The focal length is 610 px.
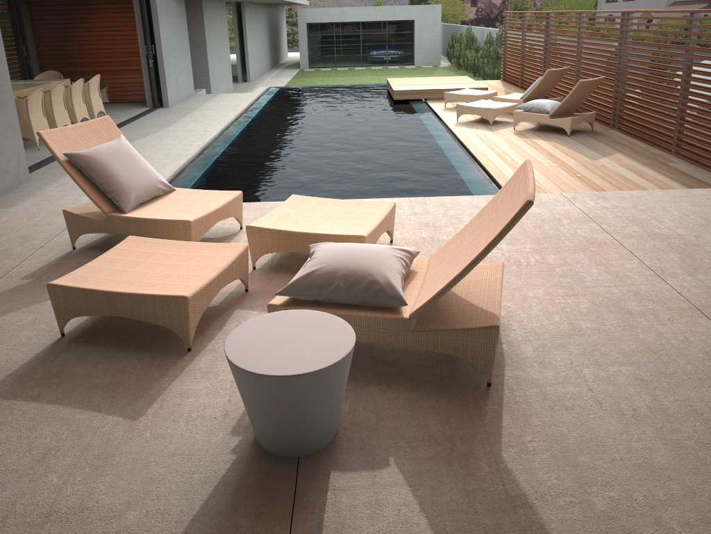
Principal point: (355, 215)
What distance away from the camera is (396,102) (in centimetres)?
1297

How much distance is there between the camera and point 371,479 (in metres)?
2.10

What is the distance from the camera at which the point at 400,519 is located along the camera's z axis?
1.93 metres

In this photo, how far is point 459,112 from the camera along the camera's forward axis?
10463 millimetres

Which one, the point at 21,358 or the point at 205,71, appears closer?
the point at 21,358

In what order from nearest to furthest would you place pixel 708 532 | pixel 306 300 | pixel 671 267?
pixel 708 532 → pixel 306 300 → pixel 671 267

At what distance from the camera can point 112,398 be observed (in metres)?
2.59

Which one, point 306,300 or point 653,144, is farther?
point 653,144

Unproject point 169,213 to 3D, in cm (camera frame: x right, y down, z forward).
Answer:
(-125, -2, 412)

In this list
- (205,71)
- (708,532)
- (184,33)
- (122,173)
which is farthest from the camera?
(205,71)

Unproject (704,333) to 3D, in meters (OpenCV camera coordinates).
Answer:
(1.68, 0.57, 2.96)

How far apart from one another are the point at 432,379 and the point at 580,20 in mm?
9765

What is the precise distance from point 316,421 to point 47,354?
156 centimetres

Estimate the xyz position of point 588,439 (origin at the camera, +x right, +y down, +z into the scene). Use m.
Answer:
(0.86, 0.82, 2.26)

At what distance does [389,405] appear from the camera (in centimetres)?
248

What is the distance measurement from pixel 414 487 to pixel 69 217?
3168 millimetres

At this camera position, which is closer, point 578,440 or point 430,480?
point 430,480

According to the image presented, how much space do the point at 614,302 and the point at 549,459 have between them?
1.39 meters

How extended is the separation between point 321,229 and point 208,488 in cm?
185

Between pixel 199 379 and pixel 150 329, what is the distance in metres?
0.59

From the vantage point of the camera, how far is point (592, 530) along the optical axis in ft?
6.12

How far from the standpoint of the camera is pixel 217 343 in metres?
3.00

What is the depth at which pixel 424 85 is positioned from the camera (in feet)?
44.6
